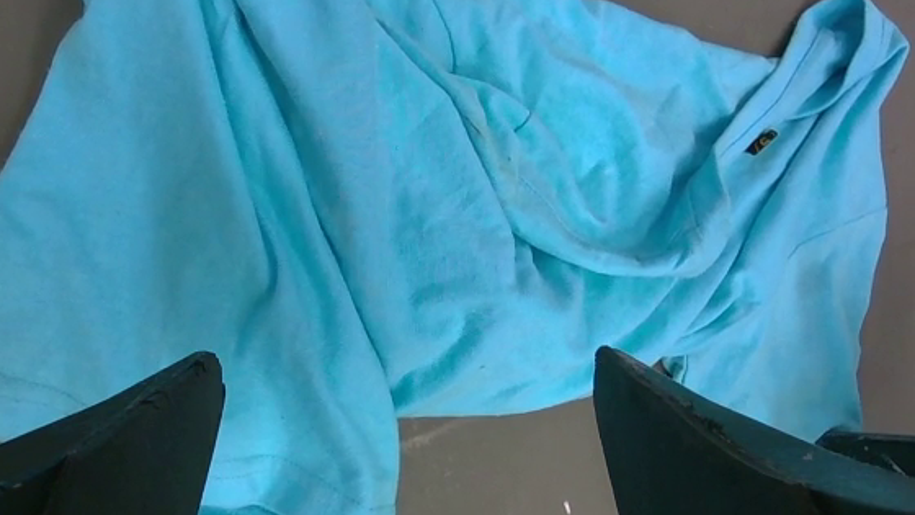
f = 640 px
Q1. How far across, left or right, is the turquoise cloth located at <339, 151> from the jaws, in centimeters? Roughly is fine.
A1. 2cm to the left

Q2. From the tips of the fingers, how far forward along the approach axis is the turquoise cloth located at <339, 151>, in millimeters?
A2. 80mm

